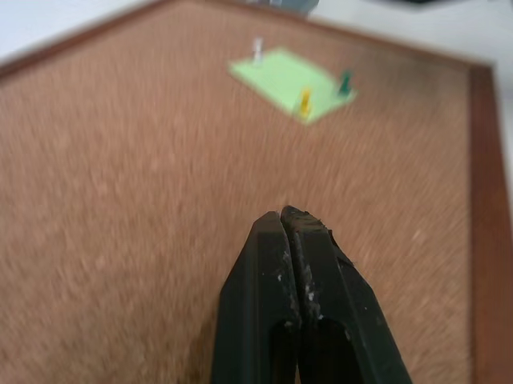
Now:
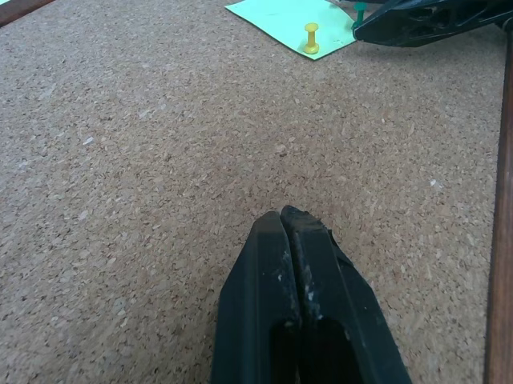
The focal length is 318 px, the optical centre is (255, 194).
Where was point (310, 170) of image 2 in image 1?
hidden
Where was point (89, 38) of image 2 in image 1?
[100, 90]
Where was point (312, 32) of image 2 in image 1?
[306, 95]
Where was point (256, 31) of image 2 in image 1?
[255, 90]
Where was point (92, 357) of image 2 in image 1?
out of view
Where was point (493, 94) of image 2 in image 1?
[461, 156]
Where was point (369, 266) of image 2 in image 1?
hidden
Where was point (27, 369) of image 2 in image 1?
out of view
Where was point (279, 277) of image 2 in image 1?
on the gripper
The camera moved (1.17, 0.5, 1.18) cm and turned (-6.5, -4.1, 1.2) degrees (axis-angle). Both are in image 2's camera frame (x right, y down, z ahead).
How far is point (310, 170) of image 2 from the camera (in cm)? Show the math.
In image 1: hidden, so can't triangulate
Depth by eye ≈ 12.1 cm
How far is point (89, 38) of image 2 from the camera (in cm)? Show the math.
In image 1: (100, 90)
Lens distortion: small
Without the rotation = (100, 90) rotated by (6.5, 4.1, -1.2) degrees = (119, 56)
Disparity in x = 119 − 89 = 30 px
Pixels from centre = 119 − 255 = -136 px
Depth = (focal length × move right − pixels from centre × move ahead) ÷ disparity = (318 × 1.17 − (-136) × 1.18) ÷ 30 = (372.06 − (-160.48)) ÷ 30 = 532.54 ÷ 30 = 17.8 cm
